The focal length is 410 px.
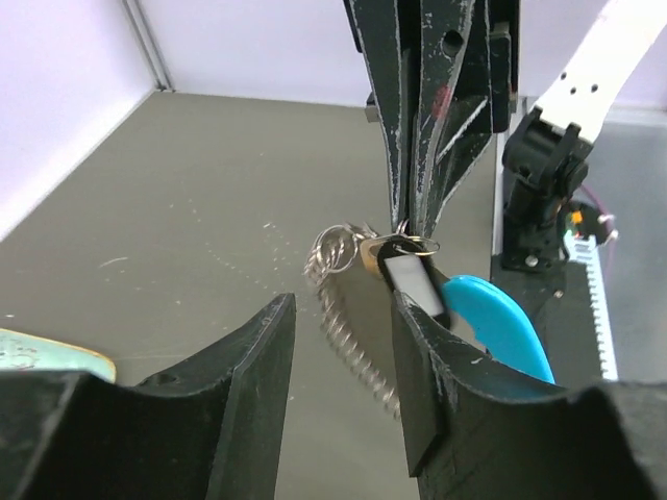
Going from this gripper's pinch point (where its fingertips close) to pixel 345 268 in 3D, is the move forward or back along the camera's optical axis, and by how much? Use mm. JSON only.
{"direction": "forward", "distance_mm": 32}

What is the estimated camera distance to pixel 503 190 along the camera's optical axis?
1.940 ft

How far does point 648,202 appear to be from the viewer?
0.562 meters

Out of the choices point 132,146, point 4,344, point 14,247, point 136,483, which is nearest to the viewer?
point 136,483

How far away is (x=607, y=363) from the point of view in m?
0.423

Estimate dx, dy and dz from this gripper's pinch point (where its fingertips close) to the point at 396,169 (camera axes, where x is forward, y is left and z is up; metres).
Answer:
(0.017, -0.023, 0.052)

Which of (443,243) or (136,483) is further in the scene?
(443,243)

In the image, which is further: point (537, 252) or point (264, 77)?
point (264, 77)

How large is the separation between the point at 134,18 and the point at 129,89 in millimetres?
137

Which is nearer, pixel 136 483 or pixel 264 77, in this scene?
pixel 136 483

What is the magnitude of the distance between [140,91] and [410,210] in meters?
0.905

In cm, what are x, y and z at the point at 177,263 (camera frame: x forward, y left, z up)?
(55.7, 22.1, -1.7)

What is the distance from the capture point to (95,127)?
77.2 centimetres

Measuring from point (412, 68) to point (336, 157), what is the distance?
524 mm

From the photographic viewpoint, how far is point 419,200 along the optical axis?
0.163m

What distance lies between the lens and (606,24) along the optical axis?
0.402 m

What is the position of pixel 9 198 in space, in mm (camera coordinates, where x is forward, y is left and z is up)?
(640, 523, 83)

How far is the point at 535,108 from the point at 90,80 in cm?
76.3

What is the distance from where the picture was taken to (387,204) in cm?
60.1

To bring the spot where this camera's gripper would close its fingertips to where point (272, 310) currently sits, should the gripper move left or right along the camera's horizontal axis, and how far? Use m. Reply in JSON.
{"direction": "left", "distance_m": 0.021}

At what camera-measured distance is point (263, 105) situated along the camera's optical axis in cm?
80.1

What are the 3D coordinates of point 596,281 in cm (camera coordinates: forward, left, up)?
(48.7, -31.1, -3.8)

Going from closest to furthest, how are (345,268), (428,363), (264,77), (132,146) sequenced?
(428,363) → (345,268) → (132,146) → (264,77)

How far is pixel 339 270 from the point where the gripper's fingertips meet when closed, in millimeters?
36

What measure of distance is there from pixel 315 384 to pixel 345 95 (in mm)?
600

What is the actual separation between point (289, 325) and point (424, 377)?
2.14 inches

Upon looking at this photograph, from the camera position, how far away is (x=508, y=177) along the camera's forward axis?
0.604 metres
